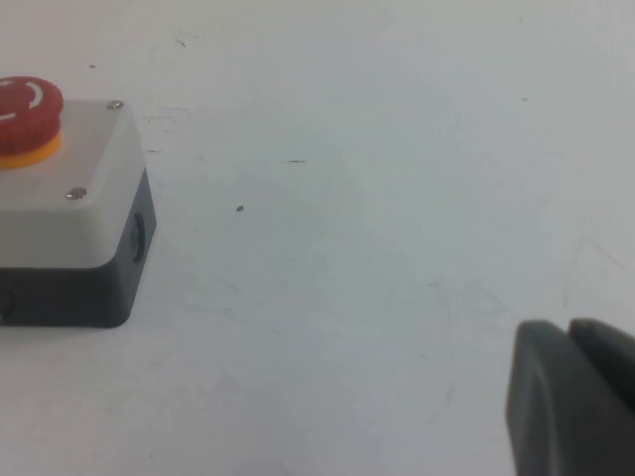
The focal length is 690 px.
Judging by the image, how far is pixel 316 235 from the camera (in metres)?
0.321

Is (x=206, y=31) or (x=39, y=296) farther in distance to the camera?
(x=206, y=31)

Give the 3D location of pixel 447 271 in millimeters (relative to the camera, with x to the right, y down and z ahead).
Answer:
(56, 15, 303)

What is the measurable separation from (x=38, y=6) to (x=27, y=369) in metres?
0.345

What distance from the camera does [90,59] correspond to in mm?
450

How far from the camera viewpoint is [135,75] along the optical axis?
434 millimetres

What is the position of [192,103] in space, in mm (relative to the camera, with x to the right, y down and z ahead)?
(-74, -80, 409)

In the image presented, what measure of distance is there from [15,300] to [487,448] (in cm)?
18.5

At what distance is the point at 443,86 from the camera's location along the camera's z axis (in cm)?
41.9

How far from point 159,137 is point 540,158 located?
205 millimetres

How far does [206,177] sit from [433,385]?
0.538ft

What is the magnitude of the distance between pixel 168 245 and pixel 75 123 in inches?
2.85

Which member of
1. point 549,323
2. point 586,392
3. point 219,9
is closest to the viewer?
point 586,392

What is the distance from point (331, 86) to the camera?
1.382 feet

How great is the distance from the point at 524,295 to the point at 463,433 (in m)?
0.075

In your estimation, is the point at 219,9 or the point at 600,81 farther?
the point at 219,9

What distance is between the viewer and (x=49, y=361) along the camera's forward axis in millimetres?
269

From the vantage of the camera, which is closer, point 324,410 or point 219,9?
point 324,410

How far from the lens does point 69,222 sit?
0.241m

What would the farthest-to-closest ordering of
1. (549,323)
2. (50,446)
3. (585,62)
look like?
(585,62)
(549,323)
(50,446)

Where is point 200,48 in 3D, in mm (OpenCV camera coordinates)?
(-78, -126, 459)

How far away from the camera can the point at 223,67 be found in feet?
1.444

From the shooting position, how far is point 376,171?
358mm
